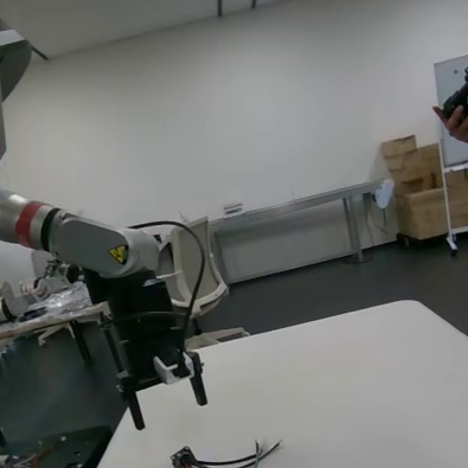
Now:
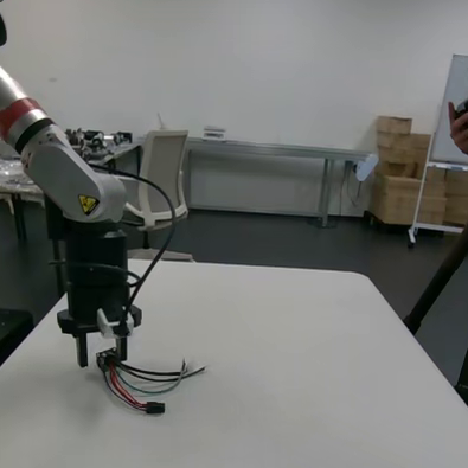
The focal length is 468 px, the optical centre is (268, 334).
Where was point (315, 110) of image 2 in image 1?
[319, 159]
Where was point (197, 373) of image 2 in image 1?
[273, 451]
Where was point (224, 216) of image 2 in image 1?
[263, 281]
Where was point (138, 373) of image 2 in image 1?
[214, 467]
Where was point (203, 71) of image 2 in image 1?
[207, 160]
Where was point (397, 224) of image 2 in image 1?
[433, 237]
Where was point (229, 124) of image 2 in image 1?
[244, 198]
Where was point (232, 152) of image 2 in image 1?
[254, 221]
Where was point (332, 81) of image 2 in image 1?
[326, 127]
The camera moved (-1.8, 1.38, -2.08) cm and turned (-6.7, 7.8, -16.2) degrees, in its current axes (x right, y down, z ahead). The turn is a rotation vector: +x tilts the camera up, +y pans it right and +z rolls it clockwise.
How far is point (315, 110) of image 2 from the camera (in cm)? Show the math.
Same point in image 1: (319, 159)
Lens distortion: small
Without the rotation = (319, 159) rotated by (6.7, -7.8, 16.2) degrees = (313, 110)
Parallax in x = 313 - 315 = -2 px, too small to triangulate
Depth ≈ 466.8 cm
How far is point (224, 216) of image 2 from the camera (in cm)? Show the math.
Same point in image 1: (263, 281)
Lens distortion: small
Without the rotation = (263, 281) rotated by (6.7, -7.8, 16.2) degrees = (222, 216)
Parallax in x = 222 - 224 = -2 px, too small to triangulate
Depth ≈ 518.6 cm
